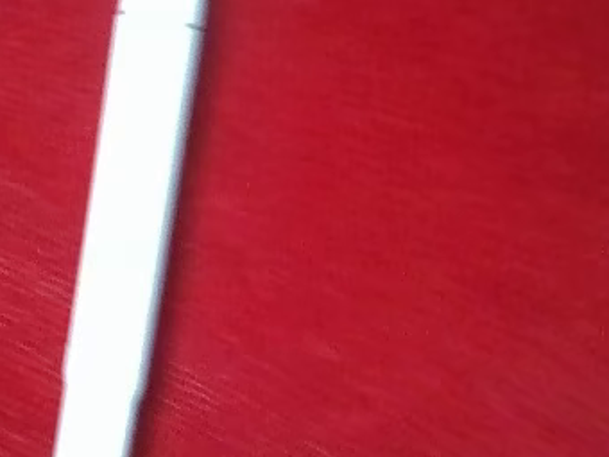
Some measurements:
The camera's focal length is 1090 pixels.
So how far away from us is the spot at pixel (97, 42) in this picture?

Roughly 25.7 centimetres.

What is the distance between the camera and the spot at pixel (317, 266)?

Roughly 26.4 centimetres.

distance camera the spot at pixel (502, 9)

Roughly 26.4 centimetres.

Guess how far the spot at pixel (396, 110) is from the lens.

Roughly 26.3 centimetres.

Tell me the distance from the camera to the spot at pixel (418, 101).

Roughly 26.3 centimetres.

